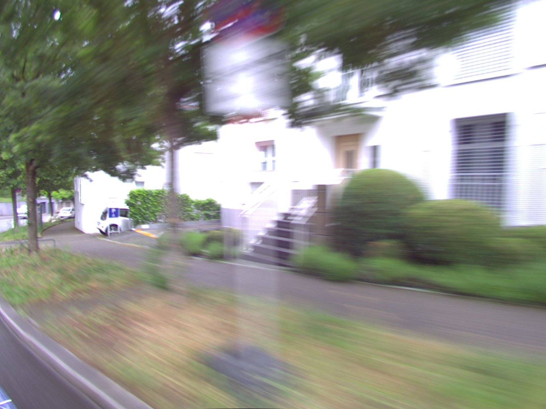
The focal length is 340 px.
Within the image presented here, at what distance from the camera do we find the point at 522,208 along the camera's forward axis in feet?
23.2

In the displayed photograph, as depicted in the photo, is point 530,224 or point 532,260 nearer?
point 532,260

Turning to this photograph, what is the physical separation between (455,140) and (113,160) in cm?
768

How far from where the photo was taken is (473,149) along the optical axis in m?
7.89

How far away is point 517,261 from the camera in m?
5.06

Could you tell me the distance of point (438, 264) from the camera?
619 cm

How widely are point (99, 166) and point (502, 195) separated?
8459mm

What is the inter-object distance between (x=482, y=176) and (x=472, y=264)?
328 cm

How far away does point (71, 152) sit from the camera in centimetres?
638

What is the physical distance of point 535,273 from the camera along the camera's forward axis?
4757mm

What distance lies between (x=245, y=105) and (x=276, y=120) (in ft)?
0.73

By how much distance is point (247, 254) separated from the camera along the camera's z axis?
26.9 feet

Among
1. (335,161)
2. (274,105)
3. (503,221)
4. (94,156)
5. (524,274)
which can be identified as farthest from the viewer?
(335,161)

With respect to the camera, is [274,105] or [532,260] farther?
[532,260]

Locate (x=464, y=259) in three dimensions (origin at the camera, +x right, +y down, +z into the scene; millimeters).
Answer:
(2829, 795, 5300)

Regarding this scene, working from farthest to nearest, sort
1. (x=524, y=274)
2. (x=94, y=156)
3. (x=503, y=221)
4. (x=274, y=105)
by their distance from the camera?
(x=94, y=156), (x=503, y=221), (x=524, y=274), (x=274, y=105)

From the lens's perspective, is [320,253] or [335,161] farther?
[335,161]

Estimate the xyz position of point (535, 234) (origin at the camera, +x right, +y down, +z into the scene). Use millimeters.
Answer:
(3908, 433, 5417)

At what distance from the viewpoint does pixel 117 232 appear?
15.3 metres

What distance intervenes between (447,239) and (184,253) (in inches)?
251

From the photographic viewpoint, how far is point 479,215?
546 centimetres

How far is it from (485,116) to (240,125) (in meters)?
7.38

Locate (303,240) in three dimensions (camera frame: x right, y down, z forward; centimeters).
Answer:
(70, 80, 792)
